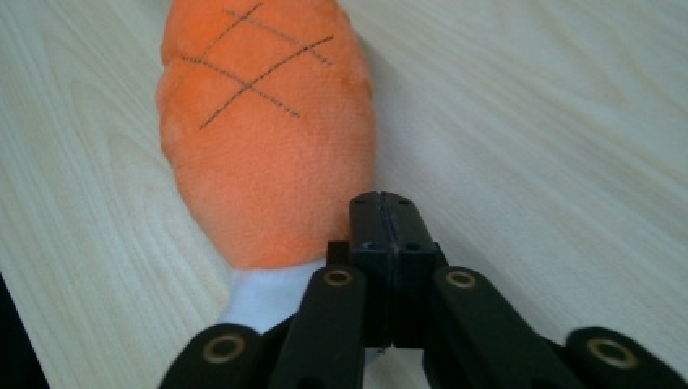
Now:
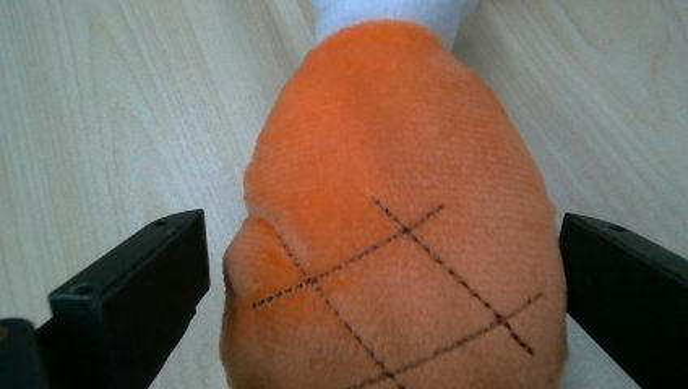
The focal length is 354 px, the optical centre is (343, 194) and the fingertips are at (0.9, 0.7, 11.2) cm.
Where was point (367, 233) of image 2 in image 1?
[222, 25]
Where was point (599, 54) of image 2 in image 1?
out of view
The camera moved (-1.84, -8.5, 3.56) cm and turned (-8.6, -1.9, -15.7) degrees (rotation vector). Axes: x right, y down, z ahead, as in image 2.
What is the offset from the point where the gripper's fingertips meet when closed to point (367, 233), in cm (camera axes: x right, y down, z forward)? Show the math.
Match in image 1: (222, 25)
Lens distortion: small
With the camera's turn undone = (222, 25) rotated by (8.6, 1.9, 15.7) degrees = (286, -72)
Parallax in y = -72 − 233 = -305 px
Pixels from centre = -72 − 194 = -266 px
Depth = (focal length × move down − pixels from centre × move ahead) ÷ parallax = (354 × (-8.5) − (-266) × 3.56) ÷ (-305) = (-3009 − (-946.96)) ÷ (-305) = -2062.04 ÷ (-305) = 6.8 cm
Right of the camera = (x − centre x) × depth ÷ focal length = (367 − 343) × 6.8 ÷ 354 = 0.5 cm
Down from the camera = (y − centre y) × depth ÷ focal length = (233 − 194) × 6.8 ÷ 354 = 0.7 cm
From the fingertips = (right, down, depth) − fingertips = (0.5, 0.7, 6.8) − (0.9, 0.7, 11.2) = (-0.4, 0.0, -4.4) cm
Between the fingers? maybe
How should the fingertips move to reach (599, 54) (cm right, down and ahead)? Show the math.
Match in image 1: out of view, so can't triangulate
Depth by eye ≈ 11.8 cm
Right of the camera = (x − centre x) × depth ÷ focal length = (599 − 343) × 11.8 ÷ 354 = 8.5 cm
Down from the camera = (y − centre y) × depth ÷ focal length = (54 − 194) × 11.8 ÷ 354 = -4.7 cm
From the fingertips = (right, down, depth) − fingertips = (8.5, -4.7, 11.8) − (0.9, 0.7, 11.2) = (7.6, -5.4, 0.6) cm
Between the fingers? no
